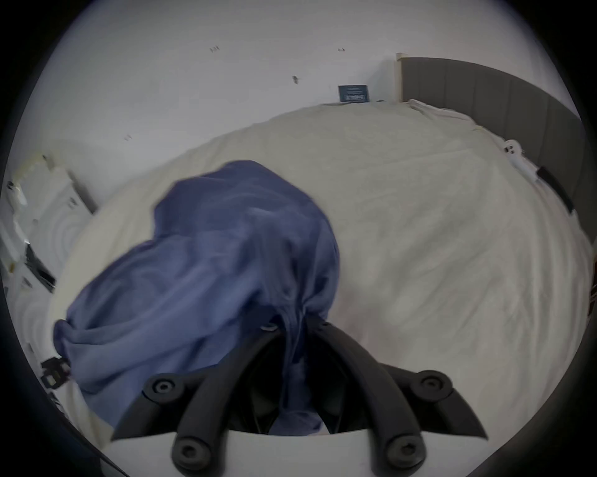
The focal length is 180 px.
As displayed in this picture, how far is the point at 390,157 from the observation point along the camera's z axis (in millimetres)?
235

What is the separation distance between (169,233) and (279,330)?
0.185 meters

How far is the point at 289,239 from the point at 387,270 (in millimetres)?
85

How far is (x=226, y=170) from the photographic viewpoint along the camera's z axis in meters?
0.252

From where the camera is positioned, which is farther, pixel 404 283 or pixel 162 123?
pixel 162 123

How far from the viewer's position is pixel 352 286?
12.3 cm

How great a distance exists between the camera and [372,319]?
0.105 m

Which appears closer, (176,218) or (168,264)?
(168,264)

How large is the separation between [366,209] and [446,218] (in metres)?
0.091

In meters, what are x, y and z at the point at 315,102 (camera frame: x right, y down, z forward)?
(0.087, -0.714, 0.745)

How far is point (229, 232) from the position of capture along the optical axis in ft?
0.544

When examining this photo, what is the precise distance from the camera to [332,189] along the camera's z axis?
0.660 feet

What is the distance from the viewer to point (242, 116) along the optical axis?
0.726 meters

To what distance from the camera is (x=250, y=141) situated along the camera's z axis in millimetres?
425

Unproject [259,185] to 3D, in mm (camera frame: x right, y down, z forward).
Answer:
(-49, -68, 213)

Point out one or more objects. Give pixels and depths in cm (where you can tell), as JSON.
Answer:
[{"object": "shirt", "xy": [226, 258], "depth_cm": 14.6}, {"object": "dark padded headboard", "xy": [484, 93]}]

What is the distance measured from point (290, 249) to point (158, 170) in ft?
2.654

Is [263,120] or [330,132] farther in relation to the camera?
[263,120]
